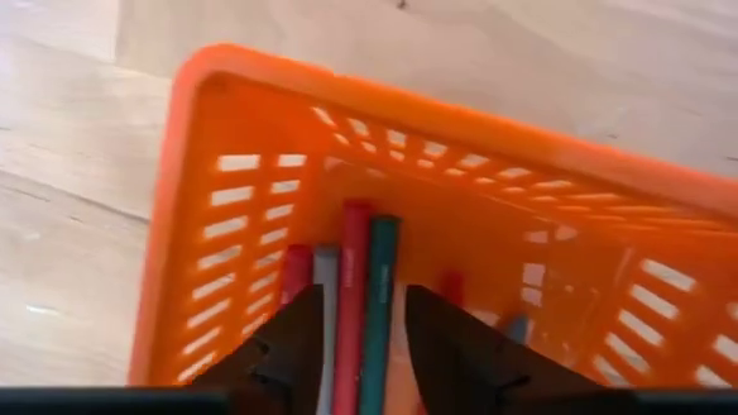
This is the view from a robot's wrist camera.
What is the current distance between the fingertips and the orange slotted bin located at (584, 232)?
5.9 cm
